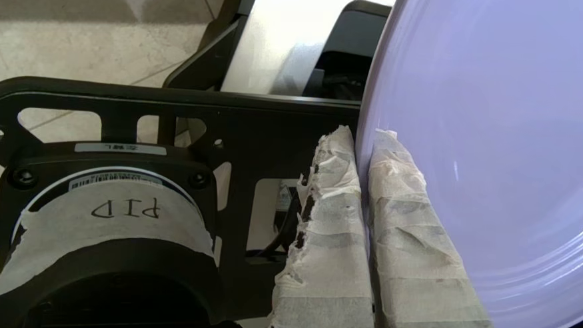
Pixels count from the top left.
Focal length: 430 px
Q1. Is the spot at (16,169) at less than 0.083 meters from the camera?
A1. No.

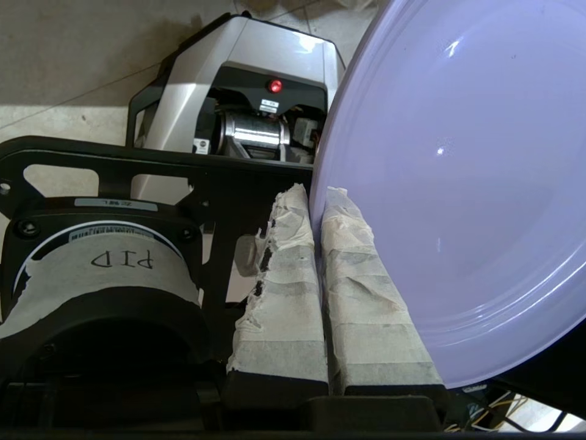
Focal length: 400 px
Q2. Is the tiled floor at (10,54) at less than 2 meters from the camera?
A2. Yes.

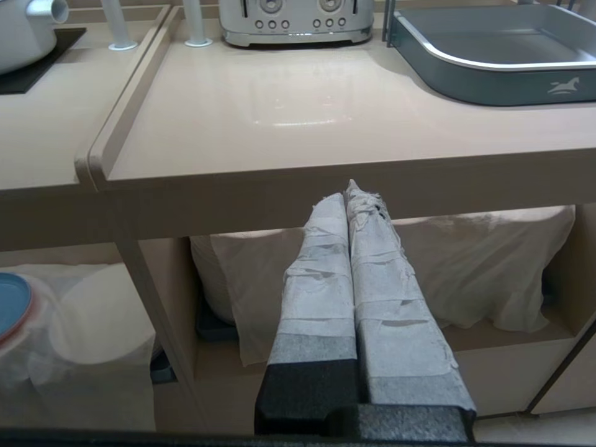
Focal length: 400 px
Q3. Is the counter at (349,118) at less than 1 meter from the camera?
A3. Yes.

